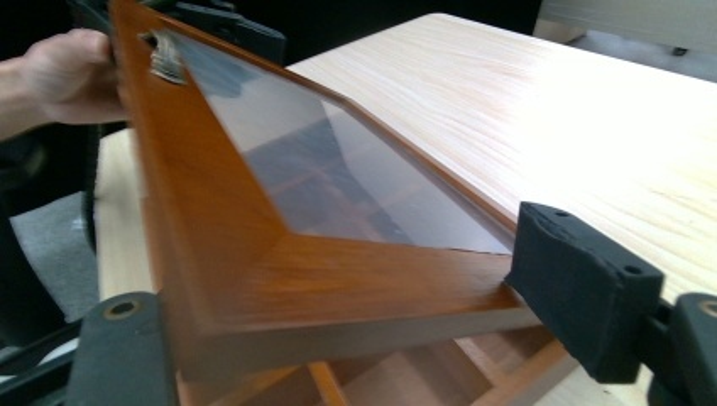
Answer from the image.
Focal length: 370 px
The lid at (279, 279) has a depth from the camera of 0.06 metres.
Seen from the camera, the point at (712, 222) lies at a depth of 0.26 metres.
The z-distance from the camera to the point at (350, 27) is 1.01 metres.
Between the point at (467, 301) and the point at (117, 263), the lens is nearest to the point at (467, 301).
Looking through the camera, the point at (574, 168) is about 0.32 metres away.
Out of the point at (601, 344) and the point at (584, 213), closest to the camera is the point at (601, 344).
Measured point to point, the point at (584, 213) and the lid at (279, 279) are 0.29 metres apart.
